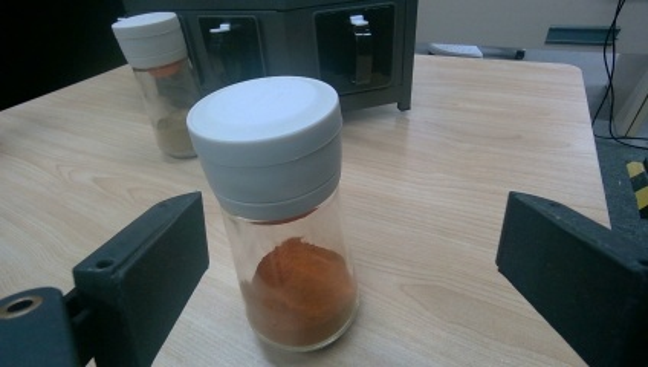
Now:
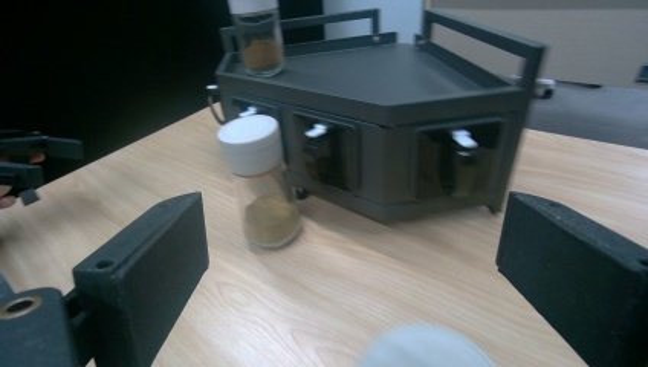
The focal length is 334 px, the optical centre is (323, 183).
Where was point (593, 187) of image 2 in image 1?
[492, 91]
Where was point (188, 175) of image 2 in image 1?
[106, 114]
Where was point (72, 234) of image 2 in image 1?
out of view
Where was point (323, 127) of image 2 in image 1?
[227, 25]
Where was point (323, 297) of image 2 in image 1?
hidden
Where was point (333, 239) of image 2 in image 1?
hidden
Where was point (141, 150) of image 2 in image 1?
[54, 100]
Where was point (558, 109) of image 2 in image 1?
hidden
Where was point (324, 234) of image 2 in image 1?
hidden
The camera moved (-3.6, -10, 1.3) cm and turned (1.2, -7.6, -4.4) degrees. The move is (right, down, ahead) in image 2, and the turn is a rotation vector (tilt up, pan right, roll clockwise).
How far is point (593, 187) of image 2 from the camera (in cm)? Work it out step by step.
Match in image 1: (492, 91)
Lens distortion: small
Without the rotation = (492, 91) rotated by (-1.2, 7.6, 4.4) degrees = (558, 107)
Disparity in y = 107 - 187 = -80 px
Pixels from centre = 107 - 183 = -76 px
Depth = (focal length · move down - pixels from centre · move ahead) / disparity = (334 · (-10) - (-76) · 1.3) / (-80) = (-3340 - (-98.8)) / (-80) = -3241.2 / (-80) = 40.5 cm
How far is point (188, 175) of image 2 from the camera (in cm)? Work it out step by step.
Match in image 1: (106, 114)
Lens distortion: small
Without the rotation = (106, 114) rotated by (-1.2, 7.6, 4.4) degrees = (170, 112)
Disparity in y = 112 - 175 = -63 px
Pixels from centre = 112 - 183 = -71 px
Depth = (focal length · move down - pixels from centre · move ahead) / disparity = (334 · (-10) - (-71) · 1.3) / (-63) = (-3340 - (-92.3)) / (-63) = -3247.7 / (-63) = 51.6 cm
